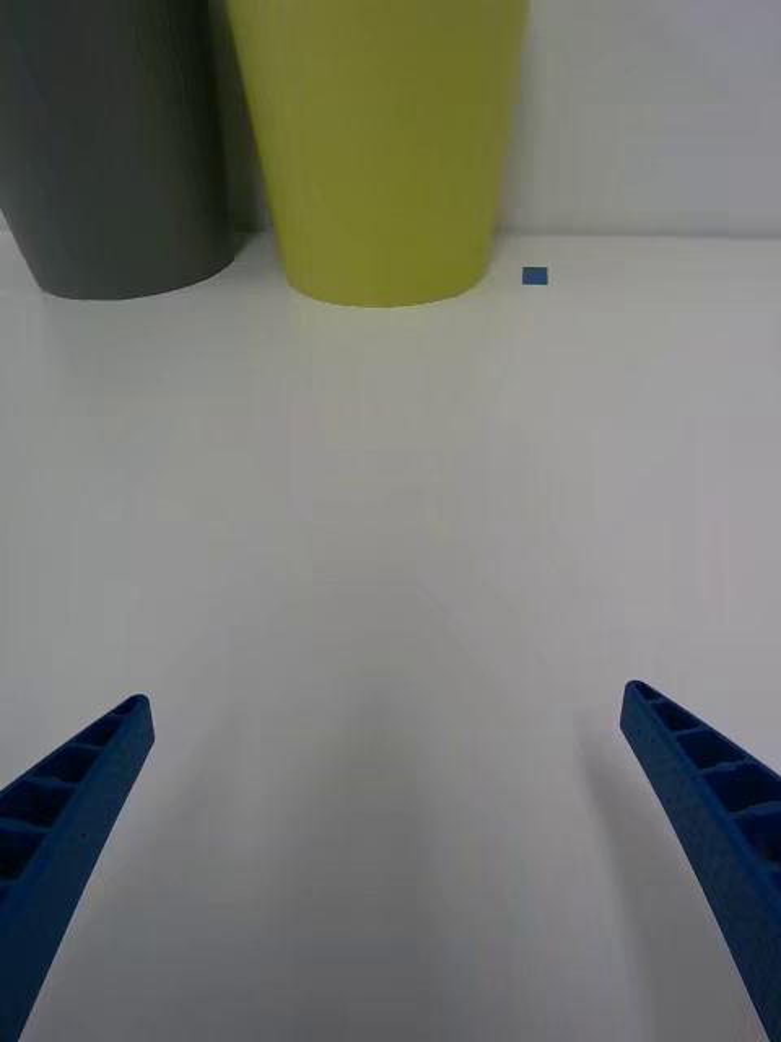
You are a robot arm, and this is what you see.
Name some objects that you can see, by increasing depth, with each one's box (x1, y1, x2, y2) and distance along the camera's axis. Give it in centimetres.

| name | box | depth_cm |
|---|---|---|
| yellow-green cup | [228, 0, 527, 306] | 36.4 |
| dark gray cup | [0, 0, 233, 300] | 41.4 |

